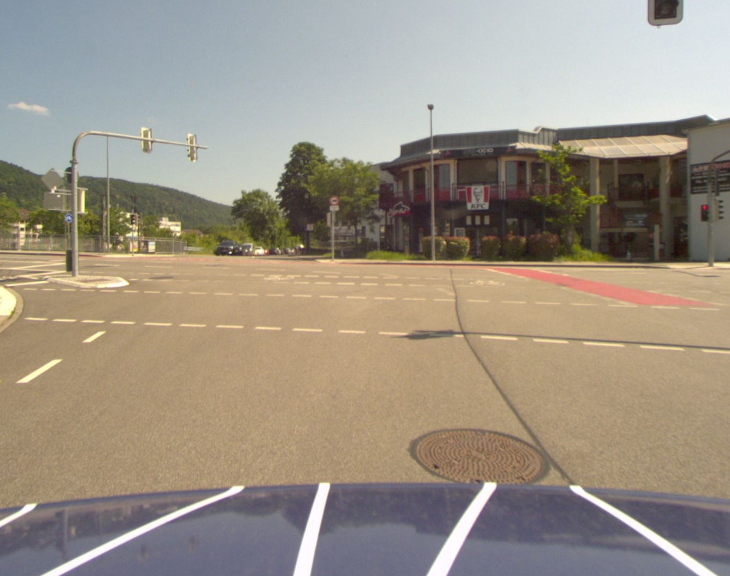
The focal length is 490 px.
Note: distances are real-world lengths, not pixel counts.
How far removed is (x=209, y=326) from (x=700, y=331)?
27.4 ft

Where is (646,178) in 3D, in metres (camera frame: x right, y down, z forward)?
(21.00, -8.34, 38.15)

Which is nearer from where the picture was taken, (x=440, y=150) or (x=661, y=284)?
(x=661, y=284)

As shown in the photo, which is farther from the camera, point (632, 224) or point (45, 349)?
point (632, 224)

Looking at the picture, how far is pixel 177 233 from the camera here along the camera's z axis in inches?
1878

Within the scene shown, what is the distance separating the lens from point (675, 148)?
31.1 meters

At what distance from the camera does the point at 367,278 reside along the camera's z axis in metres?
17.3

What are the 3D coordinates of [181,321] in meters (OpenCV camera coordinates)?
(-3.59, 0.64, 9.31)

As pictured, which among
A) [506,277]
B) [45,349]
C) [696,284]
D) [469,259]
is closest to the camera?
[45,349]

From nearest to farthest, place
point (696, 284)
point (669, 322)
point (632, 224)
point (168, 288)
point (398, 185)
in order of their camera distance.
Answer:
point (669, 322), point (168, 288), point (696, 284), point (632, 224), point (398, 185)

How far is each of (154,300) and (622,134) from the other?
3452cm

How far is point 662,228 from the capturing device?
32.4m

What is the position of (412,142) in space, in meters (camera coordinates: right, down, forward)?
(3.54, -11.21, 37.25)

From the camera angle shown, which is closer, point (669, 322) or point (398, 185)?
point (669, 322)

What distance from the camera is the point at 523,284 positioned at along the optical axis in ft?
51.2

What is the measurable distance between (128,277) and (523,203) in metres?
26.1

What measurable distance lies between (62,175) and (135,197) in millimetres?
20484

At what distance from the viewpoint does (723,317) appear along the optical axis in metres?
10.1

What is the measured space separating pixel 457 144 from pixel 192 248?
83.8ft

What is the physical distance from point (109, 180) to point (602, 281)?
34.0 m

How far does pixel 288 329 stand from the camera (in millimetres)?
8480

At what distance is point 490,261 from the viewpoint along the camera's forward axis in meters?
29.1

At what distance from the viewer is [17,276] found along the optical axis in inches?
715
